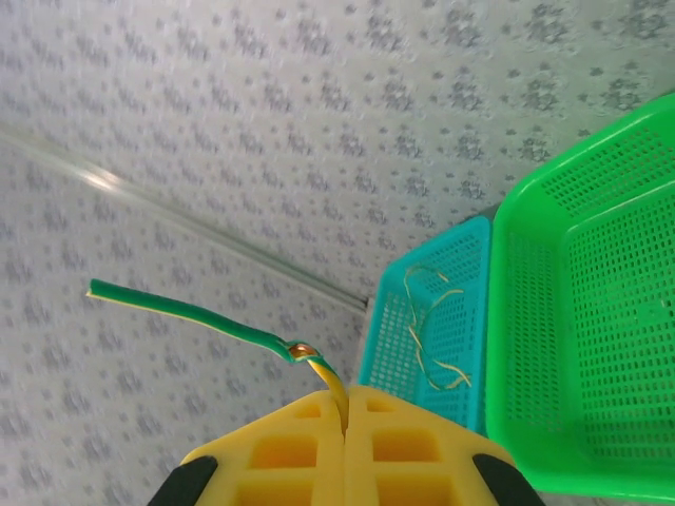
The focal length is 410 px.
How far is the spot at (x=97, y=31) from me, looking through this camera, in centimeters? 57.0 cm
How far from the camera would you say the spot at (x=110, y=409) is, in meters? 0.733 m
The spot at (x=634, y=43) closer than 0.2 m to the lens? No
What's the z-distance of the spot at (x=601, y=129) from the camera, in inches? 18.5 in
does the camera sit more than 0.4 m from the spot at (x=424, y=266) Yes
